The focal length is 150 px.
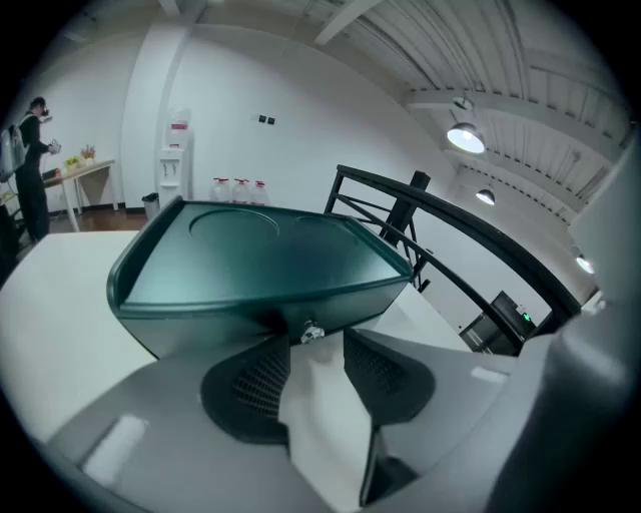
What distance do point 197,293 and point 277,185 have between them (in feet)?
7.834

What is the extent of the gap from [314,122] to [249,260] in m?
2.538

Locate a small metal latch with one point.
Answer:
(309, 332)

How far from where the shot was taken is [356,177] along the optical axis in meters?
0.950

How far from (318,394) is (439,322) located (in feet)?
0.799

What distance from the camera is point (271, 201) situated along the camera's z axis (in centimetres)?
221.0

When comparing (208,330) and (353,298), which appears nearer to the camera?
(208,330)

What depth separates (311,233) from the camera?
0.161m

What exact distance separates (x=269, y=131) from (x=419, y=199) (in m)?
2.149

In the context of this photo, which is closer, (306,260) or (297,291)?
(297,291)

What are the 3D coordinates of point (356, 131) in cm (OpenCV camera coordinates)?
(53.4, -193.8, 194.9)

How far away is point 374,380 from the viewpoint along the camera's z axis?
7.1 cm

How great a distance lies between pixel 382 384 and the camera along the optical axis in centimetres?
6.4

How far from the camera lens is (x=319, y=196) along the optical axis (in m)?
2.381

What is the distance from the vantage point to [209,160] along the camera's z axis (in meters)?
1.560

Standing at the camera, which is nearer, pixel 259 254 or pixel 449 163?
pixel 259 254

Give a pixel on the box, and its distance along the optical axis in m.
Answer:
[251, 261], 0.100 m

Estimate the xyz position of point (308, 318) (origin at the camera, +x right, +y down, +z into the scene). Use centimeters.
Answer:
(-1.1, 5.2, 11.9)

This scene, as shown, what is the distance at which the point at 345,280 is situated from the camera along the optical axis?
0.380 ft
